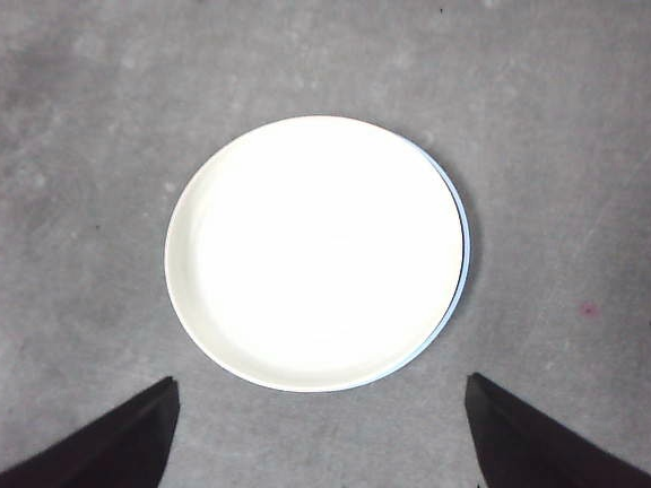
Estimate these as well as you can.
From the jaws, how far left or right is the blue plate near (465, 254)?
[A] left 0.09 meters
[B] right 0.09 meters
=> B
Say how far the tool tip is from the white plate near (313, 252).
[A] 0.15 meters
[B] 0.43 meters
[C] 0.09 meters
[D] 0.26 meters
=> D
How far past the fingertips, in the pointing direction, is the blue plate near (465, 254)?
[A] 0.37 meters
[B] 0.21 meters
=> B
